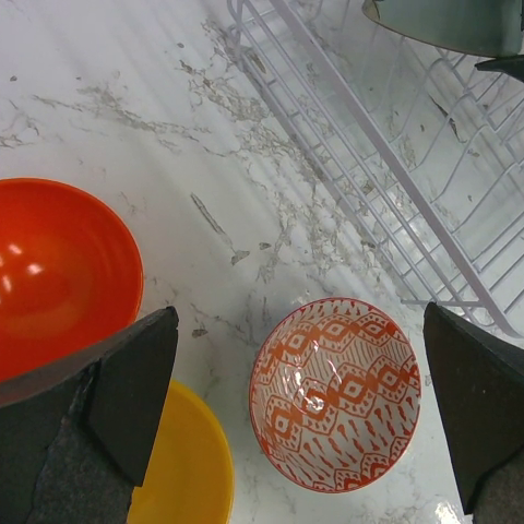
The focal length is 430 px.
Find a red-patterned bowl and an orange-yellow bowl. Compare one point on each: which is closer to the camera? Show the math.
Red-patterned bowl: at (333, 394), depth ≈ 31.2 cm
Orange-yellow bowl: at (183, 464), depth ≈ 24.4 cm
Compare the depths: 24.4 < 31.2
Closer: orange-yellow bowl
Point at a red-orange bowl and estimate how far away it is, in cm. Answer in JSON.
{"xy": [37, 278], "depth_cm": 25.0}
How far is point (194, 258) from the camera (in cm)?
30.6
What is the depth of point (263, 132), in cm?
34.0
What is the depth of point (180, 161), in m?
0.314
